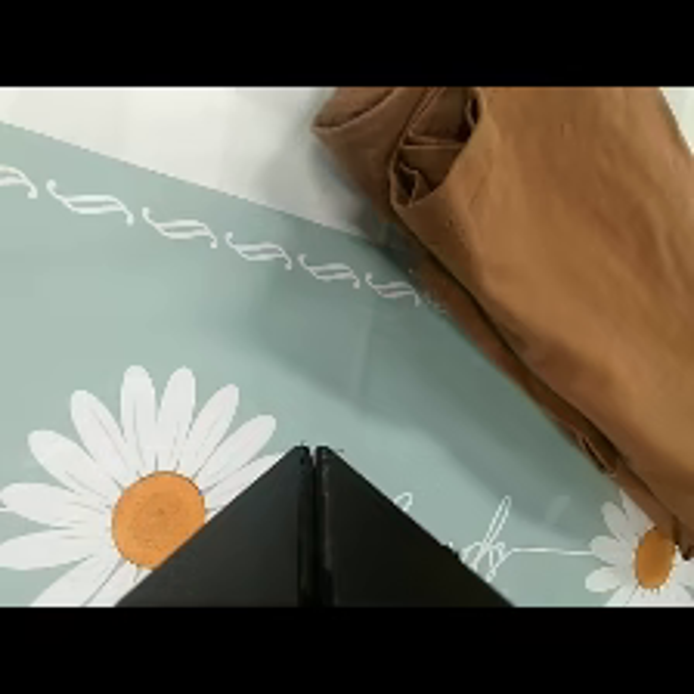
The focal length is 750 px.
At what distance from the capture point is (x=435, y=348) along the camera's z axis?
35.3 cm

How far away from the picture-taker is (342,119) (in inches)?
12.31

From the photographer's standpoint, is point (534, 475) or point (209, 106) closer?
point (209, 106)

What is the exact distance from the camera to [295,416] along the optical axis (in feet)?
1.04

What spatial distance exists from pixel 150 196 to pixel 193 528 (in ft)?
0.42

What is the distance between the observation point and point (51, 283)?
264mm

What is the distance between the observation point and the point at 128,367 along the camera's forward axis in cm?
27.9

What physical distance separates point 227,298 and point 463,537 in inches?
6.65

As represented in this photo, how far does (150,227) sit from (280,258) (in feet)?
0.18

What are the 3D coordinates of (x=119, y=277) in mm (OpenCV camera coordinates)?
(-76, -30, 276)

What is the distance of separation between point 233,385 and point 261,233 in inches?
2.48

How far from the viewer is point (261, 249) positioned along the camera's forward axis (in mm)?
305

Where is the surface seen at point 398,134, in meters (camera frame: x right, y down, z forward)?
(0.031, -0.095, 0.314)

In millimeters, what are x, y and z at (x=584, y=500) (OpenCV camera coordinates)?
(144, 78, 410)

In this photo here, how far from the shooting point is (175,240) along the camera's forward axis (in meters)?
0.29

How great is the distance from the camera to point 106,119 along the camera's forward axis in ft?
0.89

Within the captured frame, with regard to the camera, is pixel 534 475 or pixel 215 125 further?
pixel 534 475

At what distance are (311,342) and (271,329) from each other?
20 mm

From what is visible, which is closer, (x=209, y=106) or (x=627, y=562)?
(x=209, y=106)

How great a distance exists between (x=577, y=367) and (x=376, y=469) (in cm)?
10.6

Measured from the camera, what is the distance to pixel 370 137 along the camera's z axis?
1.018 ft
